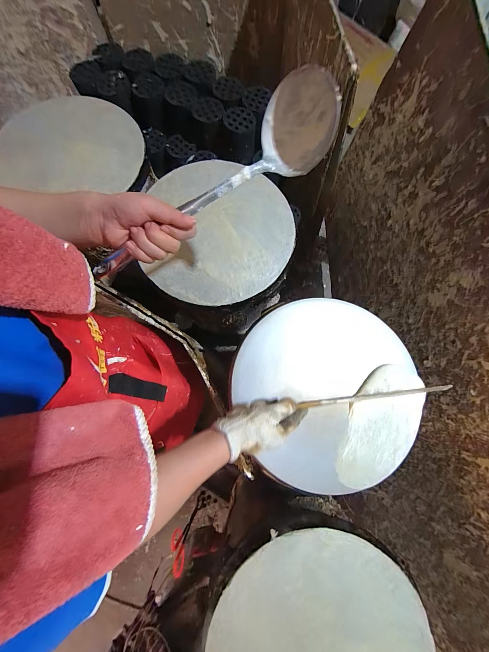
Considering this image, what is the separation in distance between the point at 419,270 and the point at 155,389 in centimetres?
77.2

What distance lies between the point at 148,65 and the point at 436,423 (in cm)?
136.6

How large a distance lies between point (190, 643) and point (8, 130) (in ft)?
4.841

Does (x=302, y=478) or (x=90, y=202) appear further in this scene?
(x=302, y=478)

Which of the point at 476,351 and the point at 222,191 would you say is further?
the point at 476,351

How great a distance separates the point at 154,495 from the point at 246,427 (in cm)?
16.7

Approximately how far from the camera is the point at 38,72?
95.0cm

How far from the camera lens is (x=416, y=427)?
1.604 ft

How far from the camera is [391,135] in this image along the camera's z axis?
824mm

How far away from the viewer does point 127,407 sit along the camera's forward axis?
0.263 metres

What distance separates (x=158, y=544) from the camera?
48.23 inches

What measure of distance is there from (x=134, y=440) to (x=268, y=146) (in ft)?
1.237

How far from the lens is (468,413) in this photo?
0.543 m

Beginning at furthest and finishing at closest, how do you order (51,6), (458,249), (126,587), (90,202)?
(126,587) > (51,6) > (458,249) > (90,202)

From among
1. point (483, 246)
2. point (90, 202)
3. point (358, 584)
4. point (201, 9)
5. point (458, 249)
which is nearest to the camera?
point (90, 202)

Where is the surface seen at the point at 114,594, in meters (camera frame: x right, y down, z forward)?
(-0.635, 1.316, 1.174)

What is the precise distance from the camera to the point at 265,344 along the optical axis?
0.523 meters

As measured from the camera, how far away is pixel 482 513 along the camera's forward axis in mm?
509

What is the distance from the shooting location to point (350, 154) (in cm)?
110.0

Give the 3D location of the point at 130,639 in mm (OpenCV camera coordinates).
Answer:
(-359, 992, 758)

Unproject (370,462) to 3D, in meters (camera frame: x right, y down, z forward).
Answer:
(0.244, 0.264, 0.463)

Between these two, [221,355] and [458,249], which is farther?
[221,355]

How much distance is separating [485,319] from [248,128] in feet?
2.652
